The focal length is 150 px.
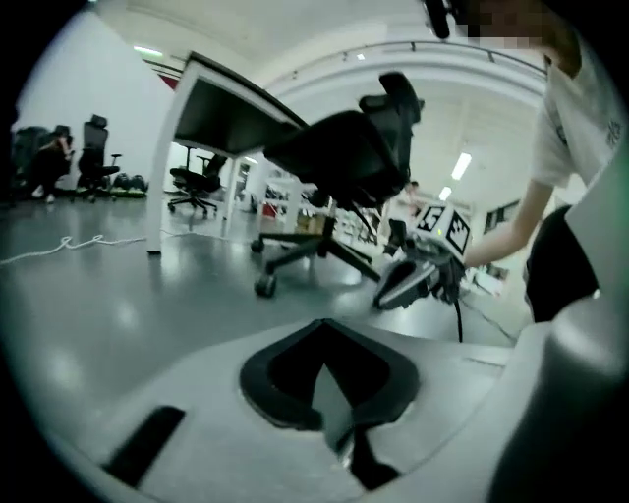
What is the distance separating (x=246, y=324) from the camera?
0.887 feet

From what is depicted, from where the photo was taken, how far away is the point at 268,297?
0.387 m

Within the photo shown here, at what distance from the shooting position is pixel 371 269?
1.700 ft

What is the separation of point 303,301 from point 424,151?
177.66 inches

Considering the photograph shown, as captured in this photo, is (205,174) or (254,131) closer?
(254,131)

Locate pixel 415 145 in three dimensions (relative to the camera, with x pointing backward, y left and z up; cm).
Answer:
(-283.5, -237.6, 255.6)

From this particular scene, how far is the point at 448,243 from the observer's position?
174 mm

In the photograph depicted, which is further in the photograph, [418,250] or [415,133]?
[415,133]

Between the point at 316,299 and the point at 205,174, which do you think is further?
the point at 205,174

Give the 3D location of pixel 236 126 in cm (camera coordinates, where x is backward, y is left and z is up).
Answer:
(-73.8, 54.3, 81.6)

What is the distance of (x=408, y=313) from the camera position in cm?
46.1

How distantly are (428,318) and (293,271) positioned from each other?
0.556 metres

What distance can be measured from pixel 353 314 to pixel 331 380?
22.2 cm

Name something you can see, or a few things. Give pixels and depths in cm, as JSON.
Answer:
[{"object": "office chair", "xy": [344, 158], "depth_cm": 42.0}]

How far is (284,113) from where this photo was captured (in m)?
0.560

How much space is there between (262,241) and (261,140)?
800 mm

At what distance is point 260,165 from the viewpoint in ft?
8.676

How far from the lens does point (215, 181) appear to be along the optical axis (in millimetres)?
1447
